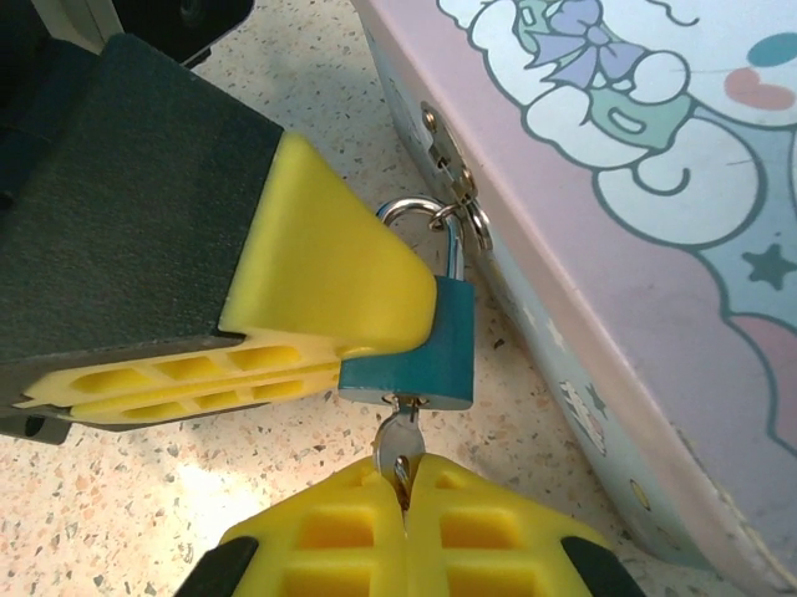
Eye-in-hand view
Operator: How much should the claw move across and up or down to aim at the key?
Robot: left 0.002 m, up 0.010 m
Operator: Relative to the gripper's current aim, how far over and up or down is the padlock?
Robot: right 0.002 m, up 0.024 m
Operator: Does the hand have to go higher or lower in its camera image to point at the tin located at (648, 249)?
Robot: up
